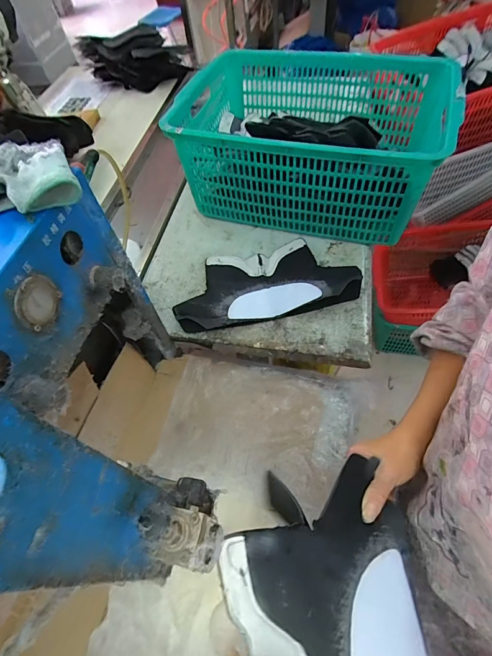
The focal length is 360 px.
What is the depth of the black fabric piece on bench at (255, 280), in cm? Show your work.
Opposite edges: (172, 310), (361, 271)
True span ≈ 41.6 cm
Apparent span = √((361 - 172)² + (310 - 271)²) = 193 px
Depth = focal length · true span / apparent span = 360 · 41.6 / 193 = 77.6 cm
